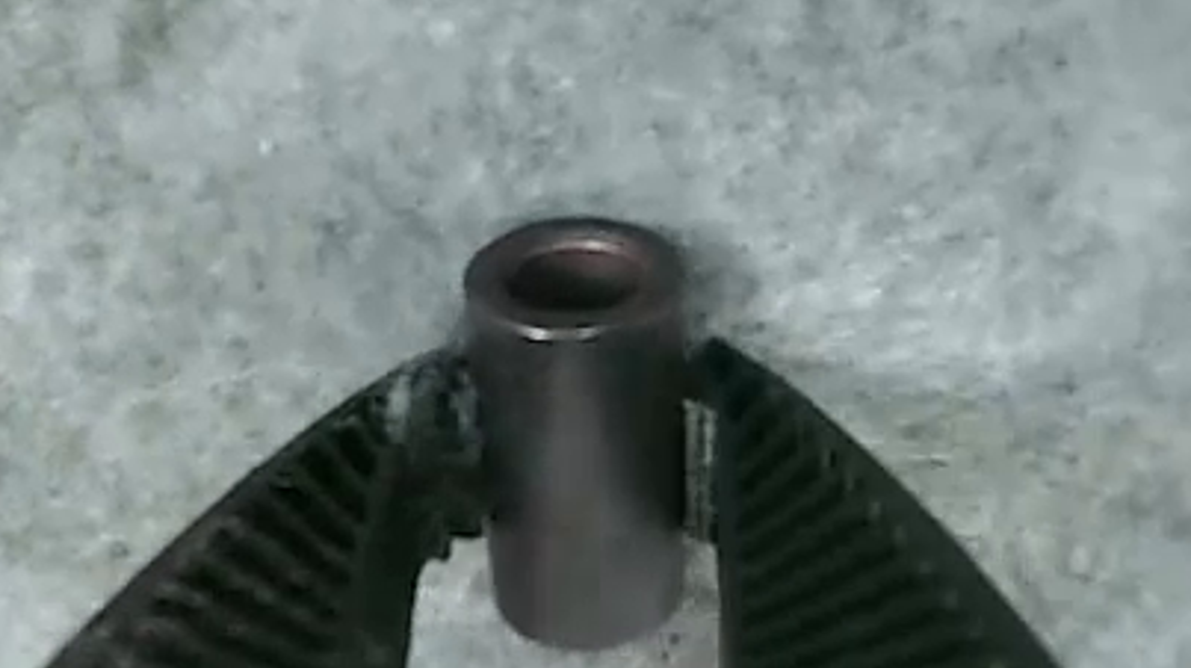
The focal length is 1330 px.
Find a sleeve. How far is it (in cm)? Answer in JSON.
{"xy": [577, 444], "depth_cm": 10.6}
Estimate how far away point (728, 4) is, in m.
0.103
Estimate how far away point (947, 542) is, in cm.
9.7
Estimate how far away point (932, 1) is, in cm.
10.2
